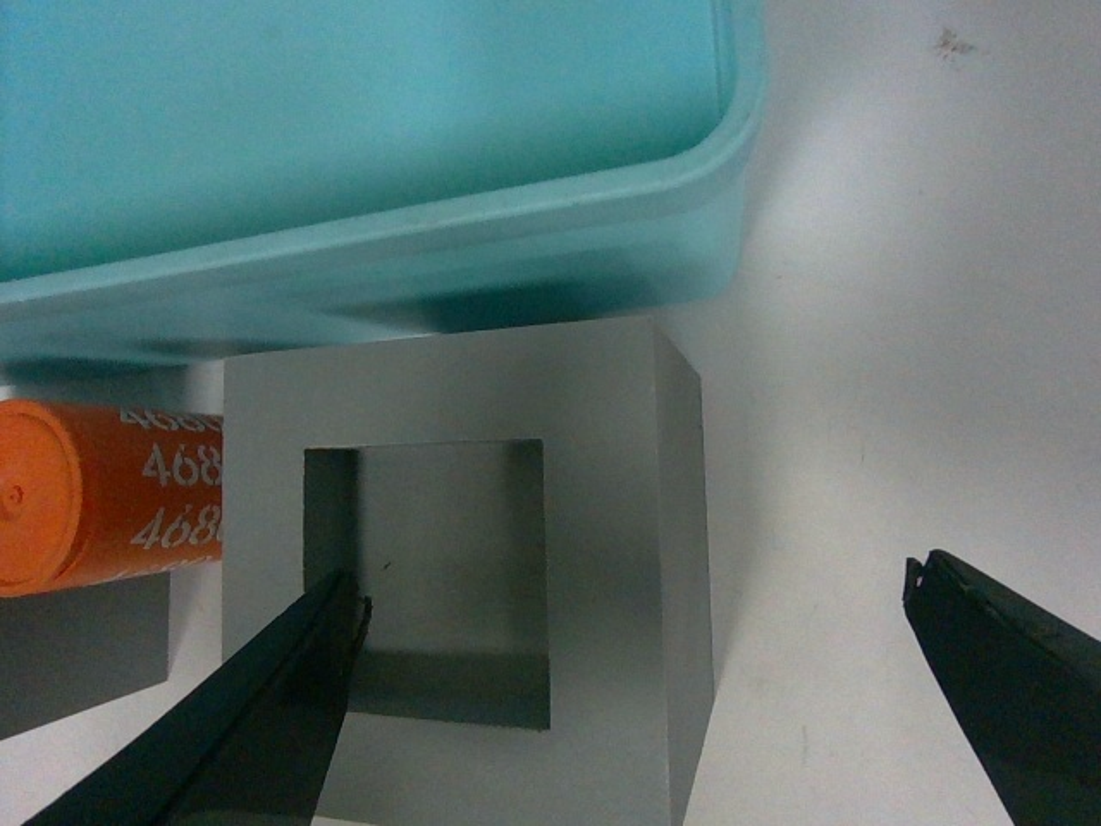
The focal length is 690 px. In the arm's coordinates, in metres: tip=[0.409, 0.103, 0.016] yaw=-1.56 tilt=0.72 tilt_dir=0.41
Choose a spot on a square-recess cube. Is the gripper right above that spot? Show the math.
Square-recess cube: at (503, 480)
Where the gripper would land: (626, 568)
Offset right in the image ≈ -0.027 m
Offset up in the image ≈ 0.015 m
Image right, in the arm's axes = (cos(yaw), sin(yaw)) = (cos(-1.56), sin(-1.56)) = (0.011, -1.000)
Image up, in the arm's axes = (-sin(yaw), cos(yaw)) = (1.000, 0.011)
Move = offset right · image right + offset up · image up = -0.027 · (0.011, -1.000) + 0.015 · (1.000, 0.011) = (0.015, 0.027) m
New position = tip + move = (0.409, 0.103) + (0.015, 0.027) = (0.424, 0.130) m
Distance to move = √(0.015² + 0.027²) = 0.031 m
Lined up (within 0.02 m)? 0.031 ≥ 0.02, so no
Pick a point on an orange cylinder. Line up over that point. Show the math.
Orange cylinder: at (109, 489)
Where the gripper would land: (626, 568)
Offset right in the image ≈ -0.125 m
Offset up in the image ≈ 0.012 m
Image right, in the arm's axes = (cos(yaw), sin(yaw)) = (cos(-1.56), sin(-1.56)) = (0.011, -1.000)
Image up, in the arm's axes = (-sin(yaw), cos(yaw)) = (1.000, 0.011)
Move = offset right · image right + offset up · image up = -0.125 · (0.011, -1.000) + 0.012 · (1.000, 0.011) = (0.011, 0.125) m
New position = tip + move = (0.409, 0.103) + (0.011, 0.125) = (0.420, 0.228) m
Distance to move = √(0.011² + 0.125²) = 0.125 m
Lined up to begin with (within 0.02 m)? 0.125 ≥ 0.02, so no
